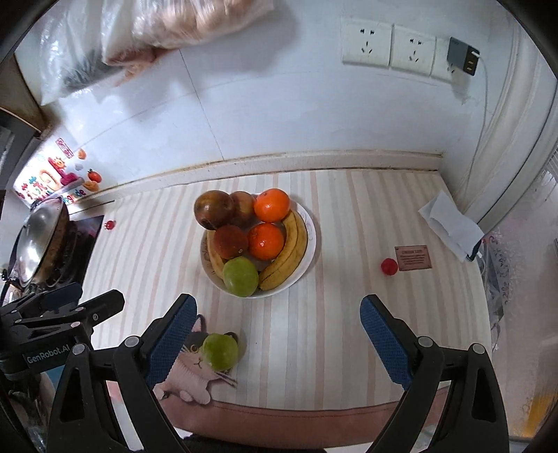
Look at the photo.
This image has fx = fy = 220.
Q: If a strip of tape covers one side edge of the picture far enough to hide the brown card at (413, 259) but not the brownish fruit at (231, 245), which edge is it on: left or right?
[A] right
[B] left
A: [A]
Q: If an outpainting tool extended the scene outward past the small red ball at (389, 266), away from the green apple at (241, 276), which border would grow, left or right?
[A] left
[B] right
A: [B]
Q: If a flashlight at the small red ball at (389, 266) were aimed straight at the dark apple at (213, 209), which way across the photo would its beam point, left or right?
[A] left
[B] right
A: [A]
